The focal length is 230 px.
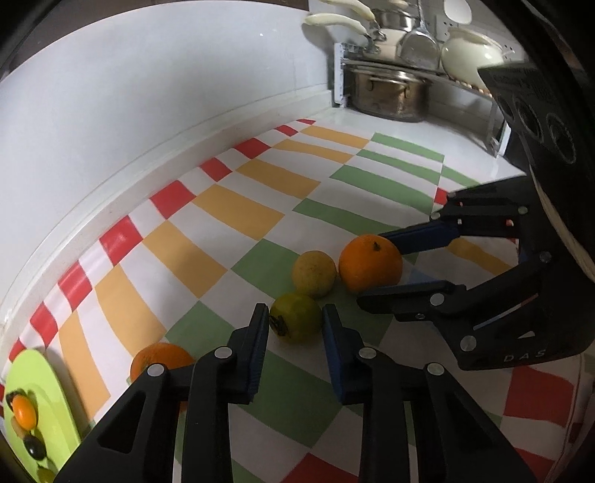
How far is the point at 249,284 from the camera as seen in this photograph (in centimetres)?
15.6

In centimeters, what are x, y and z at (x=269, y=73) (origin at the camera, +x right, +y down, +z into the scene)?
(-4.2, -29.6, 29.0)

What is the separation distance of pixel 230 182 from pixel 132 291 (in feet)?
0.52

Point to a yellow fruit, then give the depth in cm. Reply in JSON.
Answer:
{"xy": [314, 273], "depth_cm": 13.3}

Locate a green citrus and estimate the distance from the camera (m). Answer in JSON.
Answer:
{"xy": [295, 321], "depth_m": 0.110}

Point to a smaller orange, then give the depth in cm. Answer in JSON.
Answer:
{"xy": [161, 358], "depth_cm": 9.2}

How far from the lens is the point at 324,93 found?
0.41 m

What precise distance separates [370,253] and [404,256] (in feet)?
0.19

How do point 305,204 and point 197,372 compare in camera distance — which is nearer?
point 197,372

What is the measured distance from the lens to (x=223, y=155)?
0.27 metres

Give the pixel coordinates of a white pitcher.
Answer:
(470,55)

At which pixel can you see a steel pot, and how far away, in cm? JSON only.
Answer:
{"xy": [389, 97], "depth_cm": 36.0}

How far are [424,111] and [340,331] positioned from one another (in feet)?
1.79

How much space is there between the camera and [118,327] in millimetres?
133

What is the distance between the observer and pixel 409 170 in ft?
0.82

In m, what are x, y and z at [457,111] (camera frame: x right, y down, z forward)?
(0.454, -0.396, 0.425)

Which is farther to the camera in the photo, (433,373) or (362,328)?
(362,328)

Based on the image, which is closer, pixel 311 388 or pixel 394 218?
pixel 311 388

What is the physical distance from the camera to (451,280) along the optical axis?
0.472 ft

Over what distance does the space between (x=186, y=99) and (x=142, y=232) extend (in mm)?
168

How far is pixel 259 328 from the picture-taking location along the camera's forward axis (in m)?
0.09

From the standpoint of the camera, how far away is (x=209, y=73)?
213mm
